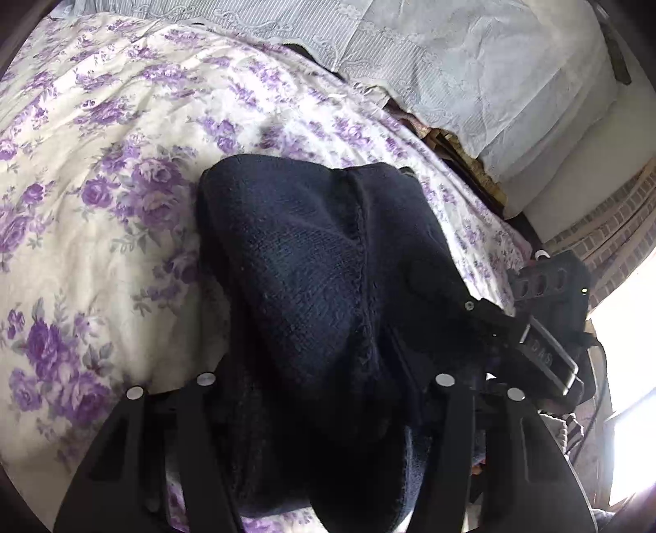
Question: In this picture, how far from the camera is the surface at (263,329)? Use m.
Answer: About 0.082 m.

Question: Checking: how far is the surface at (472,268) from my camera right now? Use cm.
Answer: Approximately 38.3 cm.

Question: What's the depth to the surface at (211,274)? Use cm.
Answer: Depth: 11.0 cm.

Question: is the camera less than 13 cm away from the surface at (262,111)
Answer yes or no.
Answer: No.

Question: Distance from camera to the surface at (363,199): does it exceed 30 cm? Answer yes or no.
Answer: No.

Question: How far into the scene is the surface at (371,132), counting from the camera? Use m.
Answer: Close to 0.363 m.

